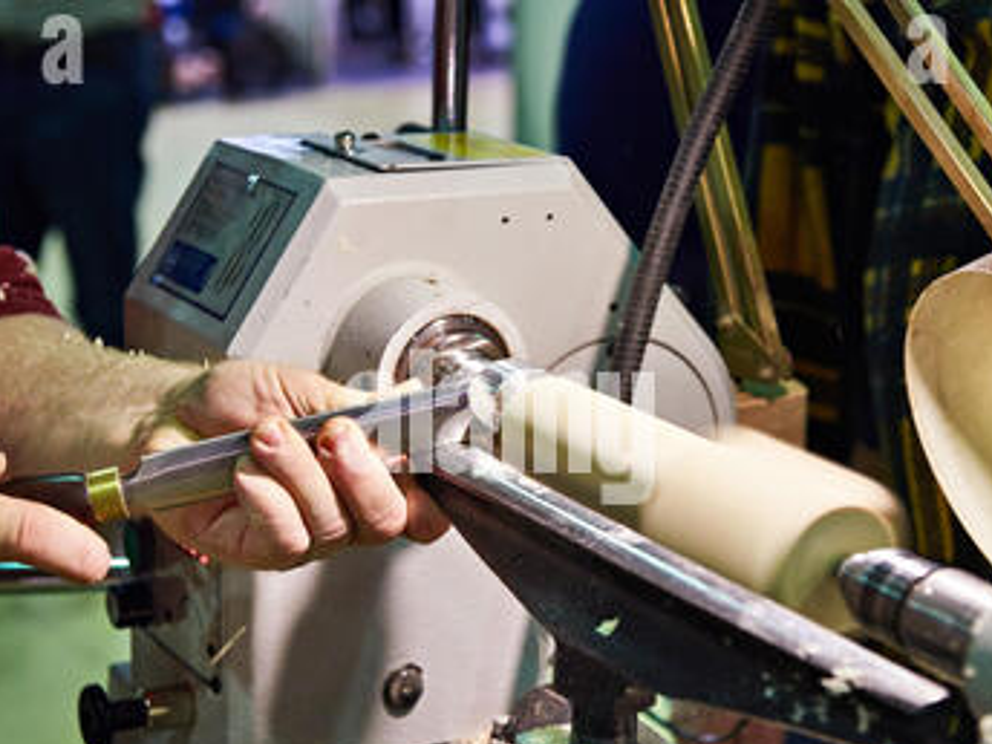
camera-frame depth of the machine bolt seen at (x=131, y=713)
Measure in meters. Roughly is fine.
1.3 m.
